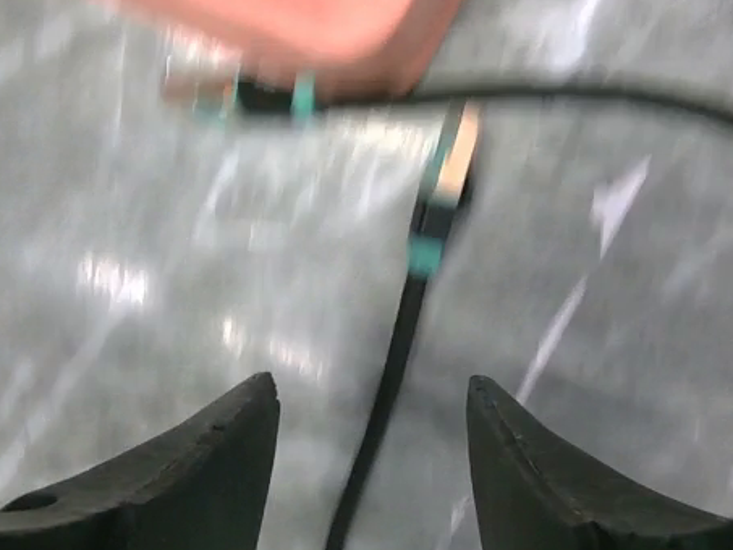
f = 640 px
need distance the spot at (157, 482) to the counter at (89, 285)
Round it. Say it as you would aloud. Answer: five inches
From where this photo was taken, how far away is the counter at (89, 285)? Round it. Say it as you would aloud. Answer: eight inches
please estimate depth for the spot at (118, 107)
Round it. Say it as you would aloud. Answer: eight inches
